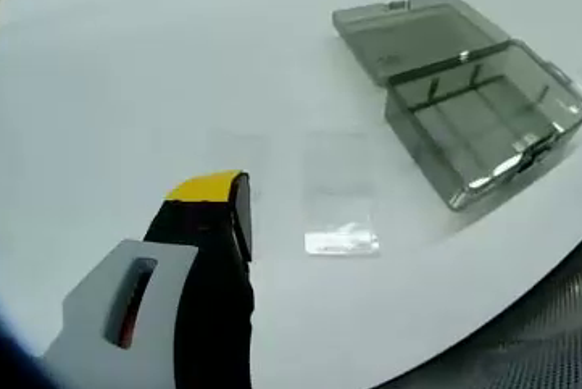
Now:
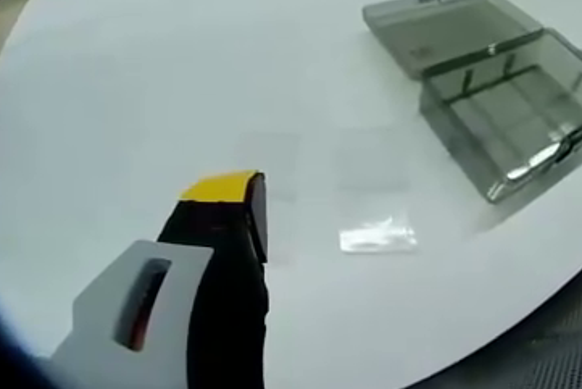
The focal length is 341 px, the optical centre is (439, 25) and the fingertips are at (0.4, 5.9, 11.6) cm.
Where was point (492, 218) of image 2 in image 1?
[454, 226]
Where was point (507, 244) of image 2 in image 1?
[468, 251]
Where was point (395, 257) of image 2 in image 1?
[359, 260]
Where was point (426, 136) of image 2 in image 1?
[391, 142]
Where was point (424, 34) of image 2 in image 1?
[393, 41]
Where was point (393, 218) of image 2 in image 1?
[357, 222]
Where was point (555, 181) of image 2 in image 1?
[516, 191]
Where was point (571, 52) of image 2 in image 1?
[537, 64]
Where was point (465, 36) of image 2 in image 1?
[433, 44]
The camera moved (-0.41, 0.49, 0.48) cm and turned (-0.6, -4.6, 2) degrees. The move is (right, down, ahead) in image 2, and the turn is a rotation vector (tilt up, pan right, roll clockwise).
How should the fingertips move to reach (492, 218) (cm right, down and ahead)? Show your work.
Same point in image 1: (454, 226)
Lens distortion: too large to triangulate
Depth ≈ 21.7 cm
Right of the camera ≈ 3.9 cm
Down from the camera ≈ 14.1 cm
From the fingertips = (right, down, depth) − fingertips = (3.9, 14.1, 21.7) − (0.4, 5.9, 11.6) = (3.5, 8.2, 10.1) cm
Between the fingers? no
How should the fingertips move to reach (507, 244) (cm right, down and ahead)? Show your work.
Same point in image 1: (468, 251)
Lens distortion: too large to triangulate
Depth ≈ 20.1 cm
Right of the camera ≈ 4.8 cm
Down from the camera ≈ 15.5 cm
From the fingertips = (right, down, depth) − fingertips = (4.8, 15.5, 20.1) − (0.4, 5.9, 11.6) = (4.4, 9.6, 8.5) cm
Between the fingers? no
